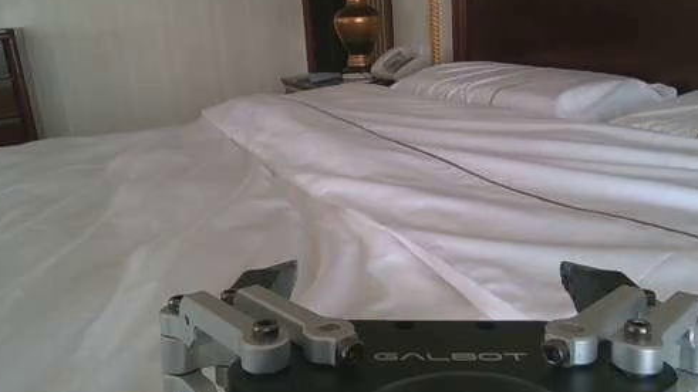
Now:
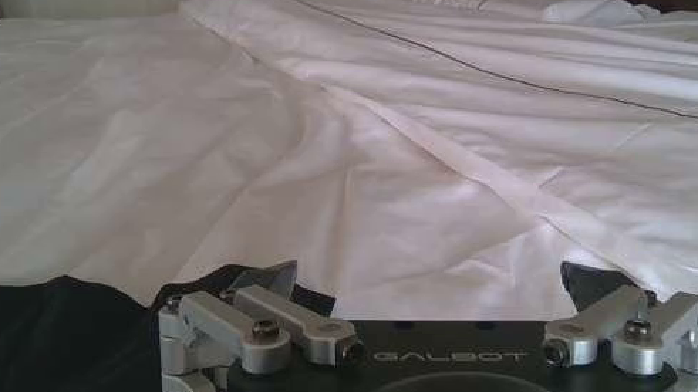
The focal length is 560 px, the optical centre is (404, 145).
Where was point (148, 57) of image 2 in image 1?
[169, 181]
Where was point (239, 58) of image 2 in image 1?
[257, 176]
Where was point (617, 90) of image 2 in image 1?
[636, 204]
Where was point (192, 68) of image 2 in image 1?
[211, 193]
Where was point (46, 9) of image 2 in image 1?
[80, 113]
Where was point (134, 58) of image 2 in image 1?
[156, 183]
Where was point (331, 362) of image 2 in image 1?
on the gripper
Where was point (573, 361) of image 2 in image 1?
on the gripper
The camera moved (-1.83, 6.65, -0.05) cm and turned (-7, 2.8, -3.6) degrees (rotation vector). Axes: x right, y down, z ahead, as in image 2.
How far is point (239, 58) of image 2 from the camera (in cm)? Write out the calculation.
Match in image 1: (257, 176)
Lens distortion: small
Corrected for the turn = (257, 176) rotated by (7, -2.8, 3.6) degrees = (228, 97)
Disparity in y = 97 − 58 = 39 px
Pixels from centre = 97 − 145 = -48 px
Depth = (focal length × move down − pixels from centre × move ahead) ÷ disparity = (560 × 6.65 − (-48) × (-0.05)) ÷ 39 = (3724 − 2.4) ÷ 39 = 3721.6 ÷ 39 = 95.4 cm
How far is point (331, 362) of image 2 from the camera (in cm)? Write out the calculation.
Match in image 1: it moves with the camera, so can't triangulate
Depth by eye ≈ 12.9 cm
